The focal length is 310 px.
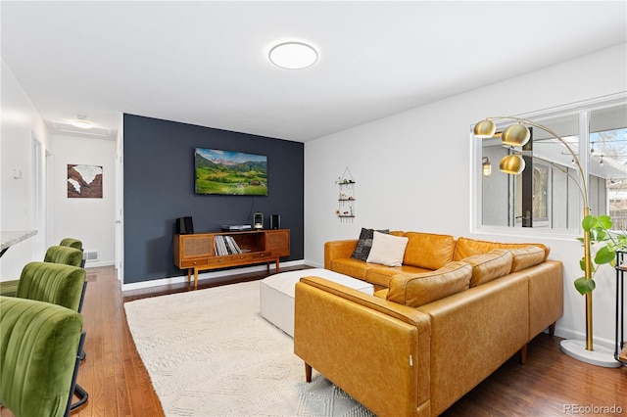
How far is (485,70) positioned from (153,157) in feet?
13.9

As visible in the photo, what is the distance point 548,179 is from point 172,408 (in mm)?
3694

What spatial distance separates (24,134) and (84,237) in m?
2.94

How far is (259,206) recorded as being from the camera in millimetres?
5488

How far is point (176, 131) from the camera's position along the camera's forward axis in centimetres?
464

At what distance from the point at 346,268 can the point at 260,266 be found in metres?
2.22

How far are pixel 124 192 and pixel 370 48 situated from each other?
367 cm

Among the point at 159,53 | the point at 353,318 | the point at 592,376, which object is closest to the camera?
the point at 353,318

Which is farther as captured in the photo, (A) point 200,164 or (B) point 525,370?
(A) point 200,164

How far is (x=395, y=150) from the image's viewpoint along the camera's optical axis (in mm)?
4285

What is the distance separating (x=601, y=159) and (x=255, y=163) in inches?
174

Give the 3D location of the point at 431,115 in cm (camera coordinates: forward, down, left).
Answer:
(380, -114, -145)

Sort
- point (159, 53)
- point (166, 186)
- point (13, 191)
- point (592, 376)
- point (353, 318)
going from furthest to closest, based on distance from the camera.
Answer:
point (166, 186), point (13, 191), point (159, 53), point (592, 376), point (353, 318)

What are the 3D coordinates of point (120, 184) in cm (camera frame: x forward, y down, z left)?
(448, -35, 280)

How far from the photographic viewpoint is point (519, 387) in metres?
1.98

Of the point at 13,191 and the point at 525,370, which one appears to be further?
the point at 13,191

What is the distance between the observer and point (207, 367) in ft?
7.24

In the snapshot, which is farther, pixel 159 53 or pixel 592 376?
pixel 159 53

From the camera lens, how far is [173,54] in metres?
2.57

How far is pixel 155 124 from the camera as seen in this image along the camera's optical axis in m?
4.45

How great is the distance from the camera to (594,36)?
2320 mm

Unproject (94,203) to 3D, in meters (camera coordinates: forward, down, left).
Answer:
(5.93, -0.10, 4.19)

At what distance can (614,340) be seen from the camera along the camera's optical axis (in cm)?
246
